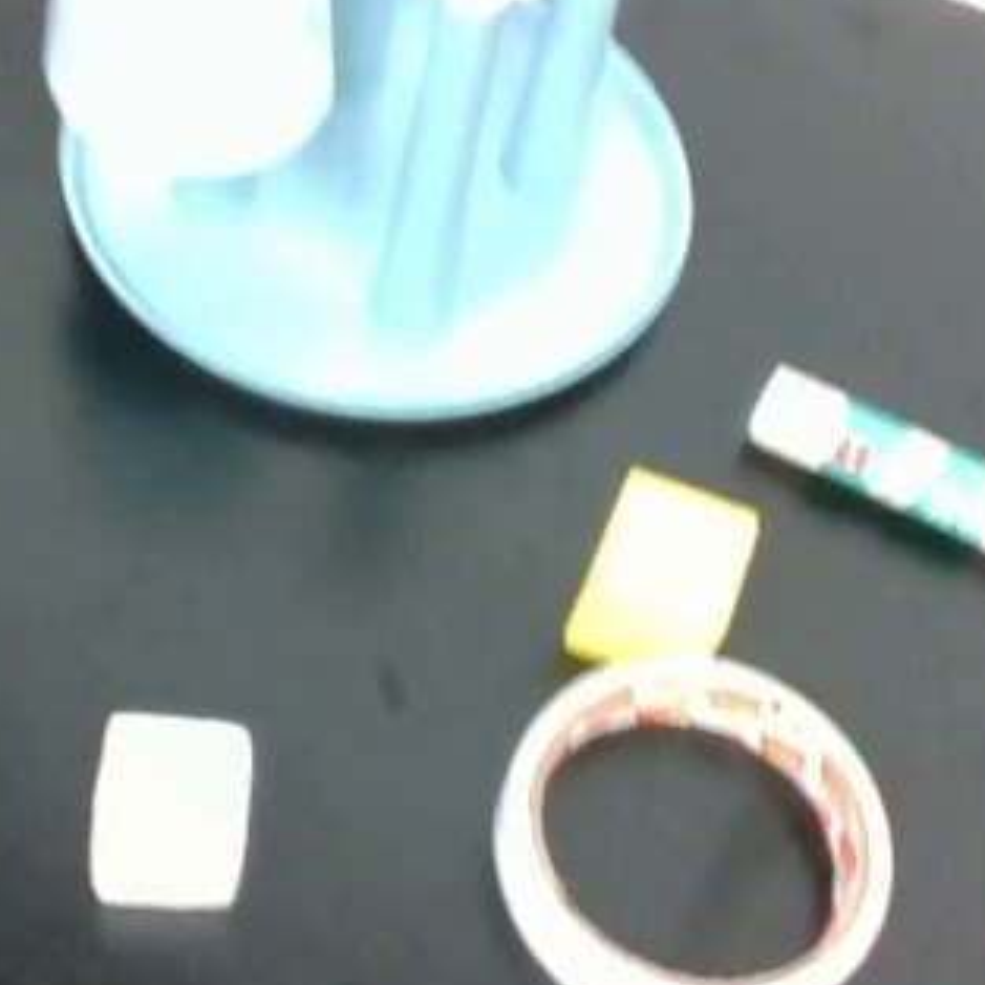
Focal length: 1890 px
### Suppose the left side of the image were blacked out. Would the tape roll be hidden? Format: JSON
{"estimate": "no"}

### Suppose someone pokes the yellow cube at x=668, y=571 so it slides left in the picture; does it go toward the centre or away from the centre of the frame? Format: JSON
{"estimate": "toward the centre"}

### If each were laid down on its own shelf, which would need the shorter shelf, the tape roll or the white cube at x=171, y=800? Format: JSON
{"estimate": "the white cube"}

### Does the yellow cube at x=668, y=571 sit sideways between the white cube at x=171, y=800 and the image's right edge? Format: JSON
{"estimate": "yes"}

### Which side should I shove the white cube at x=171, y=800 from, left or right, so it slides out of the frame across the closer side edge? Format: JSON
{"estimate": "right"}

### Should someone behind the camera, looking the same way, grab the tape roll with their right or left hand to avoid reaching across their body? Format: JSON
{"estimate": "right"}

